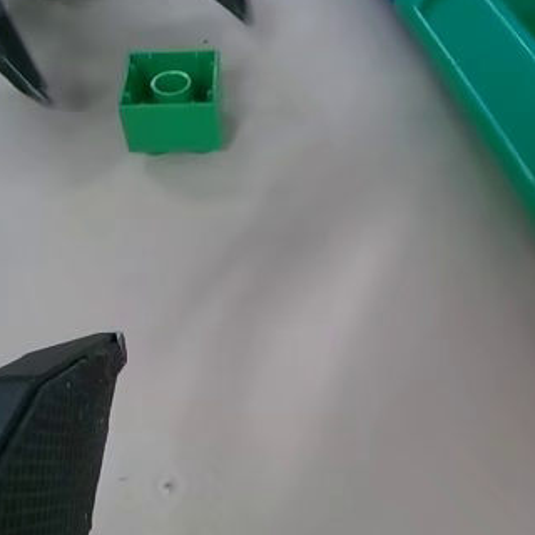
the green block at (171, 94) width estimate ... 3.4 cm
distance camera to the green block at (171, 94) ... 22.3 cm
